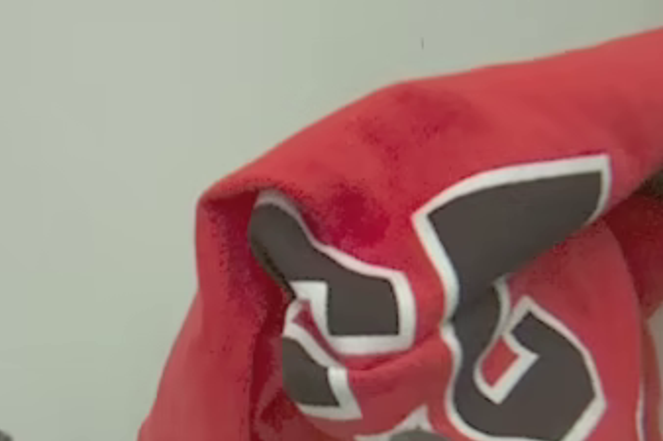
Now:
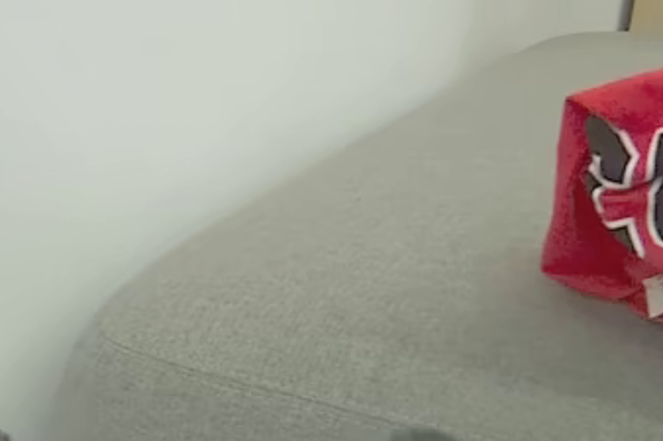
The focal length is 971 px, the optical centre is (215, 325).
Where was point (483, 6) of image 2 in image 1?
out of view
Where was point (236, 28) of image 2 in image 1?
hidden
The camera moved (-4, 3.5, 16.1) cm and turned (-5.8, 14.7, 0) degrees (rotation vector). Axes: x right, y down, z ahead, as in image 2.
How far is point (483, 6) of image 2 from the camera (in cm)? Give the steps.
In image 1: out of view, so can't triangulate
Estimated depth ~ 114.8 cm
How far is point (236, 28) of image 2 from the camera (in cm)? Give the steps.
In image 1: hidden, so can't triangulate
Estimated depth ~ 71.4 cm
